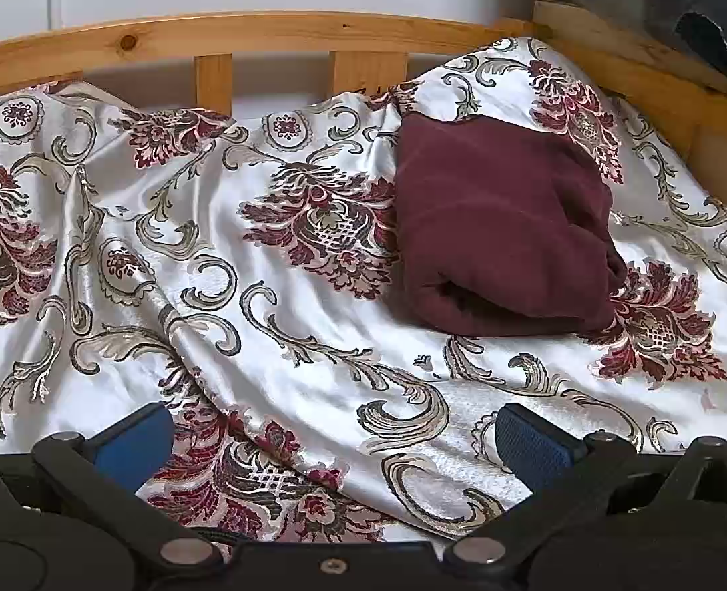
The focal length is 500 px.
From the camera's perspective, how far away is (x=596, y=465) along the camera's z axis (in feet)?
0.276

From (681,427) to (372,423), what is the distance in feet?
0.740

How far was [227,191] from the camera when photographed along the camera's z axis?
46.5 cm

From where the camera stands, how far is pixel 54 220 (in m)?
0.378

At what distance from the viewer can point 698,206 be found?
50.4 cm

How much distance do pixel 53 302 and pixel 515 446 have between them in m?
0.298

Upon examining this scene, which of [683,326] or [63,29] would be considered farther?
[63,29]

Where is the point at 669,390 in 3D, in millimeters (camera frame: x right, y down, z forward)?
(233, 72, 324)

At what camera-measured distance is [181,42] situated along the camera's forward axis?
514 millimetres

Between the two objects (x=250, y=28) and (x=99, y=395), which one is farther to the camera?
(x=250, y=28)

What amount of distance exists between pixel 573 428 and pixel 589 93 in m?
0.504

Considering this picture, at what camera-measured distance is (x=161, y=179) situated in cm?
46.9

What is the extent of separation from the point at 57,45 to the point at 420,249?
47.5 centimetres

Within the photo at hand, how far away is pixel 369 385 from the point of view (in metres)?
0.325

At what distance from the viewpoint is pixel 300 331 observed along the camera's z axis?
35.8 cm

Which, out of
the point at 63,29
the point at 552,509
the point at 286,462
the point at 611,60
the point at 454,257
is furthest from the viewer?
the point at 611,60

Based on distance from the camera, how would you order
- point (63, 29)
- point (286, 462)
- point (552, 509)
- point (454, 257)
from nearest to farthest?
point (552, 509) < point (286, 462) < point (454, 257) < point (63, 29)

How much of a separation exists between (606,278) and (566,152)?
171 millimetres

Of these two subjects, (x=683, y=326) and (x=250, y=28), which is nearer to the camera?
(x=683, y=326)

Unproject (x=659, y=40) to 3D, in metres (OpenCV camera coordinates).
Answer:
(0.404, -0.337, 0.522)

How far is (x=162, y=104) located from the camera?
55.9 centimetres

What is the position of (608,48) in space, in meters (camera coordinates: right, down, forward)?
(0.387, -0.380, 0.645)

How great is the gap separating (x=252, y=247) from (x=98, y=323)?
0.141 m
